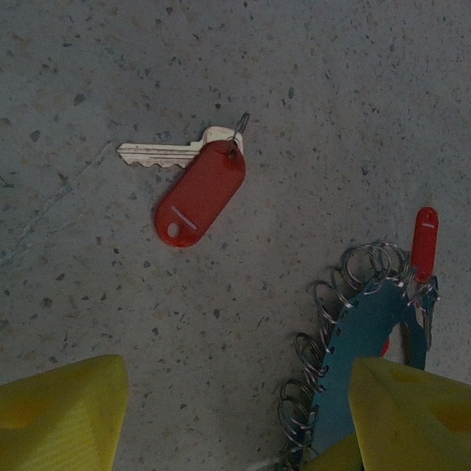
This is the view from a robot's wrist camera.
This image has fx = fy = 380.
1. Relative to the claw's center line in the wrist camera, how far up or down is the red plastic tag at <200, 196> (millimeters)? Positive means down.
-18
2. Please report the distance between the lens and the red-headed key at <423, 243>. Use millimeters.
246
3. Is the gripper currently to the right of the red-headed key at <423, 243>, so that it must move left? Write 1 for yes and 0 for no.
0
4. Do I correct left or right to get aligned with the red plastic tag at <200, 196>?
left
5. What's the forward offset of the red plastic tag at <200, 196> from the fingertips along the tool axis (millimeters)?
73
